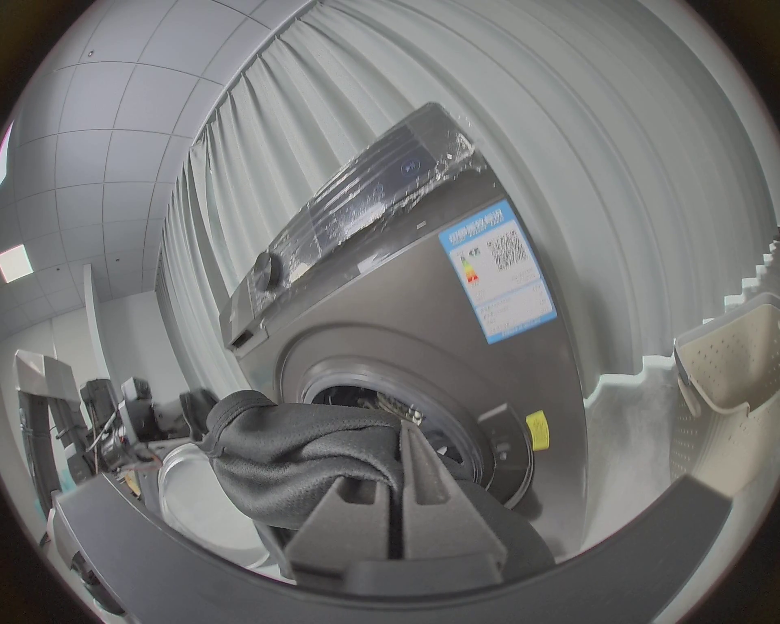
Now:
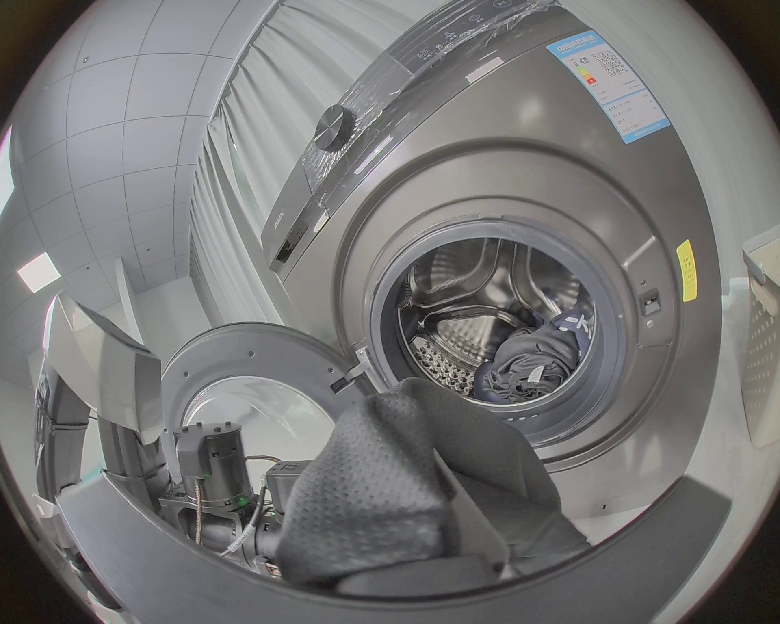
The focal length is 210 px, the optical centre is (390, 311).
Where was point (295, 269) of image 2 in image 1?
[246, 358]
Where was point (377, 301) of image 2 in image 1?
[305, 404]
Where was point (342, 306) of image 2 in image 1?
[282, 397]
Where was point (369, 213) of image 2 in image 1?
[296, 344]
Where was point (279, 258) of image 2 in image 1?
[235, 344]
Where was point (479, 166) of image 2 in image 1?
[367, 339]
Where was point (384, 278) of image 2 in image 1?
[309, 391]
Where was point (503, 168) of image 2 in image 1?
[385, 344]
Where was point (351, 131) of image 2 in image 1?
[280, 277]
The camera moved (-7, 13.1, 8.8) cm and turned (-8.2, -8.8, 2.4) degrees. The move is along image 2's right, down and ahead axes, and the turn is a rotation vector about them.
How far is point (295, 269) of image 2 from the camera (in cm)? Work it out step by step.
In image 1: (246, 358)
Lens distortion: too large to triangulate
Depth ≈ 36.2 cm
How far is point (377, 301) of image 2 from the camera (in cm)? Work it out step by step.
In image 1: (305, 404)
Lens distortion: too large to triangulate
Depth ≈ 28.7 cm
